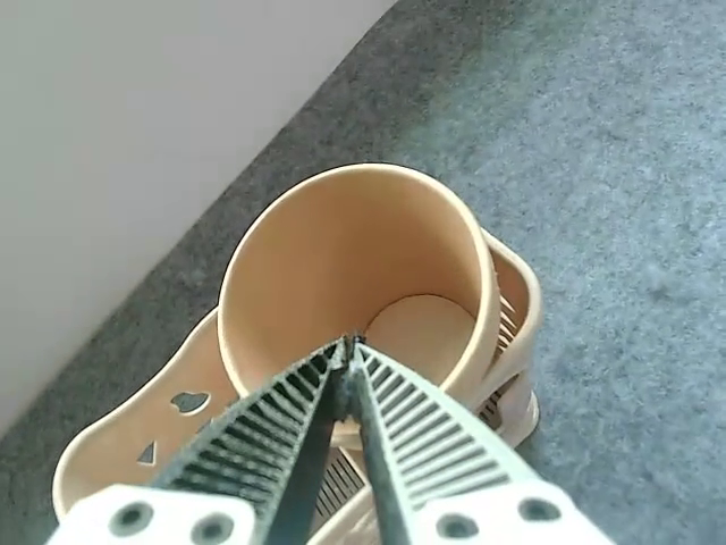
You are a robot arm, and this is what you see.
I'd like to know the distance between the tan paper cup seen at 339,257 and the beige basket seen at 512,298.
a: 4 cm b: 6 cm
Answer:
b
Let me know the depth of the beige basket seen at 512,298.
a: 7 cm b: 14 cm
Answer:
b
How far is the surface at 381,32 located from the surface at 619,481?
a: 19 cm b: 38 cm
Answer:
b
In this picture, how far from the camera is the tan paper cup seen at 339,257?
a: 17 cm b: 57 cm c: 26 cm d: 38 cm
Answer:
a
Quick one: depth of the surface at 707,190?
a: 29 cm b: 14 cm c: 127 cm d: 61 cm
Answer:
a
Give me the depth of the surface at 322,325.
a: 3 cm b: 18 cm c: 10 cm d: 5 cm
Answer:
b
So how far is the surface at 161,443 from the surface at 691,350?
a: 54 cm b: 25 cm
Answer:
b
